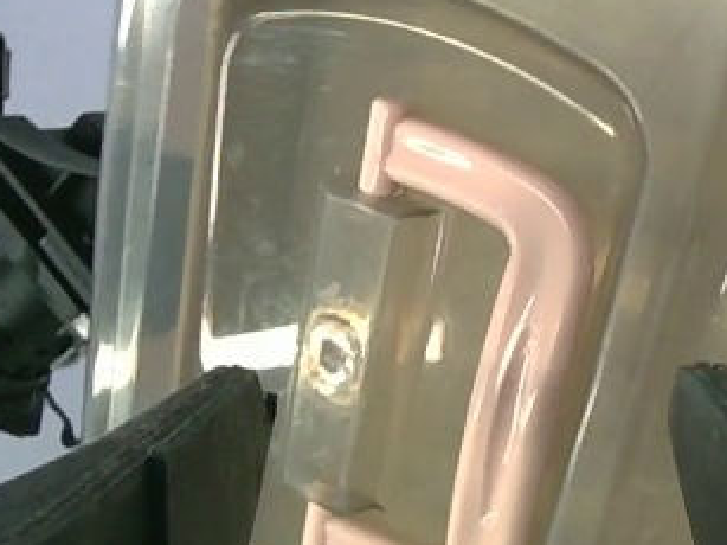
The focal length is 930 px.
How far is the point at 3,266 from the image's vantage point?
1.358ft

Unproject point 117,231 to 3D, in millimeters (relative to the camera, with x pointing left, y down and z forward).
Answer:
(68, -12, 273)

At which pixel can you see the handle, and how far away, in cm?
[517,330], 19.4 cm

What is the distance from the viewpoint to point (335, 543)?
0.239m

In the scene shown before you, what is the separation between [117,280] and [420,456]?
0.347 ft

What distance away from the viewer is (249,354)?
0.259m

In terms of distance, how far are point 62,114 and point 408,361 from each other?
2.121 ft

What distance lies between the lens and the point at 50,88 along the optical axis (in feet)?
2.620

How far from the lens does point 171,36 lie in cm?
24.0

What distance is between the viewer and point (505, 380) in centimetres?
20.0

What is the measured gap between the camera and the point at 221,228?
0.255 meters

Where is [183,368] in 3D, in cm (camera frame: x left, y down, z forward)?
(5.0, 2.7, 27.5)

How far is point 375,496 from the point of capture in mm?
241
